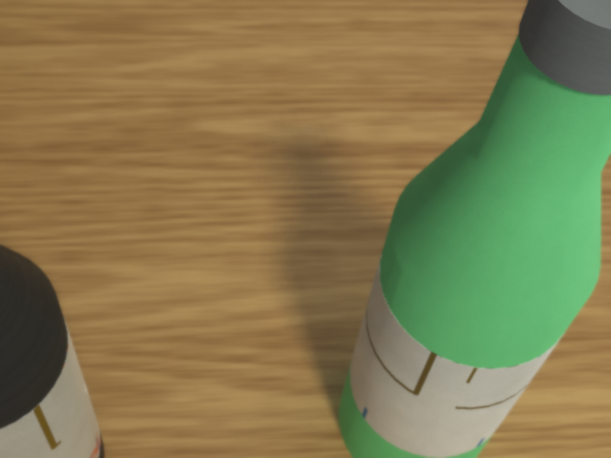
Q: Tell me the distance between the spot at (482,394) and the spot at (169,402). [millimetres] No need to be exact. Digits only.
A: 145
Q: For the log: distance between the spot at (77,387) and the spot at (491,446) (millimetres)? No need to be exact. Digits only.
A: 173
Q: Which one is deeper in the image, the spot at (169,402) or the spot at (482,394)?
A: spot at (169,402)
